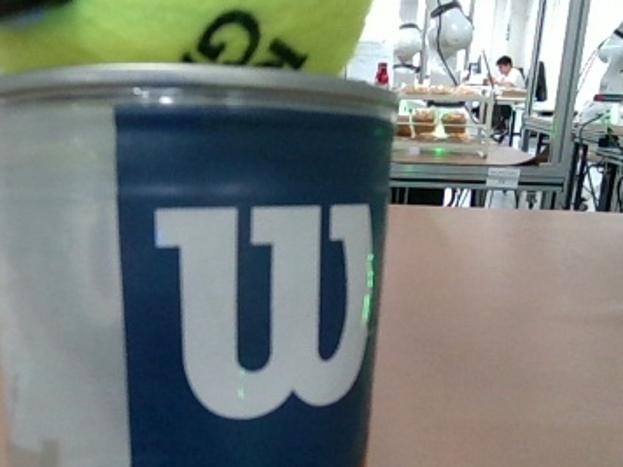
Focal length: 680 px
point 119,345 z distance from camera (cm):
7.4
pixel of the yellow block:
Not in frame
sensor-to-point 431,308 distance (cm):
65.3
